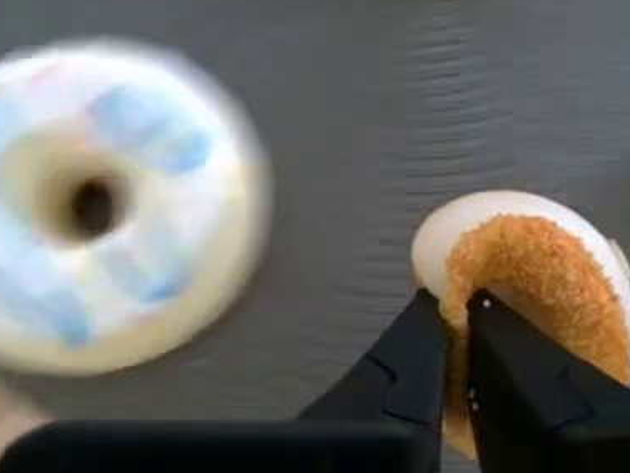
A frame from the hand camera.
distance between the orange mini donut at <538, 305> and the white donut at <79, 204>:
114 millimetres
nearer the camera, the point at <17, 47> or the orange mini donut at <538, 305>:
the orange mini donut at <538, 305>
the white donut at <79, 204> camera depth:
145 millimetres
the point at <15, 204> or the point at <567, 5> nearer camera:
the point at <15, 204>
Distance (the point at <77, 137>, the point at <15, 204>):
21 millimetres
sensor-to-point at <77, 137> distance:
143 millimetres
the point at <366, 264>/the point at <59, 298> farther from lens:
the point at <366, 264>
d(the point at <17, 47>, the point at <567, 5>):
190 millimetres
